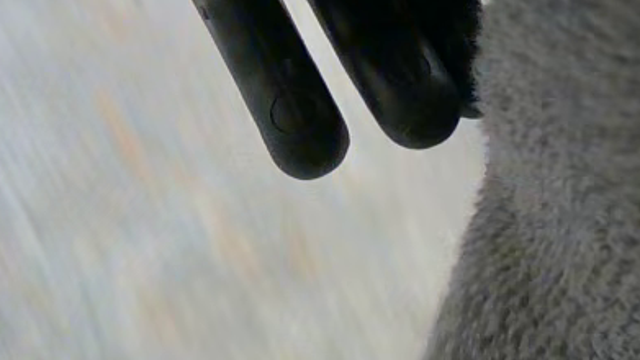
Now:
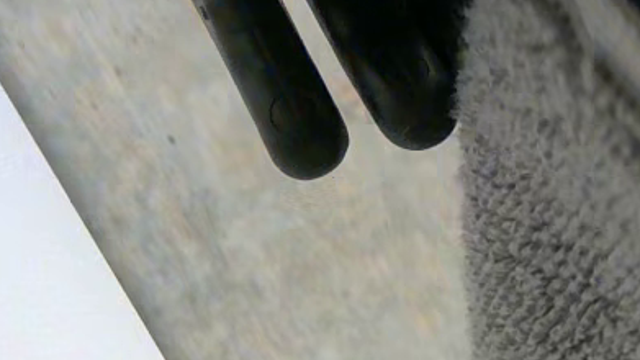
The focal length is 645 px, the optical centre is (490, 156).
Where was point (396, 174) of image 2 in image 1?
[343, 336]
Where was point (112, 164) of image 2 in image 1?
[11, 326]
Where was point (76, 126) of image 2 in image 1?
out of view
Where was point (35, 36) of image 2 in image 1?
out of view
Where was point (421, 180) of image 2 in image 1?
[370, 344]
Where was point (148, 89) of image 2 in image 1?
[64, 239]
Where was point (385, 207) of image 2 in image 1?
out of view
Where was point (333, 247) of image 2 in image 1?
out of view
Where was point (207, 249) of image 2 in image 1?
out of view
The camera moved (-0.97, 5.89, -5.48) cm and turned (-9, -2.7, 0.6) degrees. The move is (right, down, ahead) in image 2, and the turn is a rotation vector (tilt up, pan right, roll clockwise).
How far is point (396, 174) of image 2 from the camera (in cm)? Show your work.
In image 1: (343, 336)
Lens distortion: small
With the camera's turn undone = (343, 336) rotated by (9, 2.7, -0.6) degrees = (380, 231)
Parallax in y = 231 - 174 = 57 px
Pixels from centre = 231 - 156 = 75 px
Depth = (focal length * move down - pixels from centre * move ahead) / parallax = (645 * 5.89 - 75 * (-5.48)) / 57 = (3799.05 - (-411)) / 57 = 4210.05 / 57 = 73.9 cm
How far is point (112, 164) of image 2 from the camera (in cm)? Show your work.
In image 1: (11, 326)
Lens distortion: too large to triangulate
Depth ~ 69.7 cm
